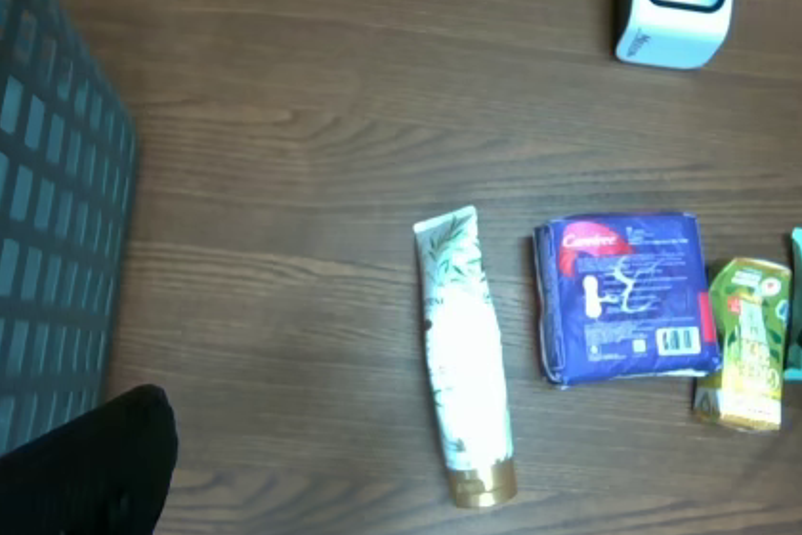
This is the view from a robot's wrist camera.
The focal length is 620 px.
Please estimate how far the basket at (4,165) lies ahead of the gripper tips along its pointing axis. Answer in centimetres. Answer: 19.0 centimetres
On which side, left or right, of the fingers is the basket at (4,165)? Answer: left
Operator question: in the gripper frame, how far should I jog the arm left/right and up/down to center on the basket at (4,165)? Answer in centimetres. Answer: left: 22.4 centimetres, then down: 3.7 centimetres
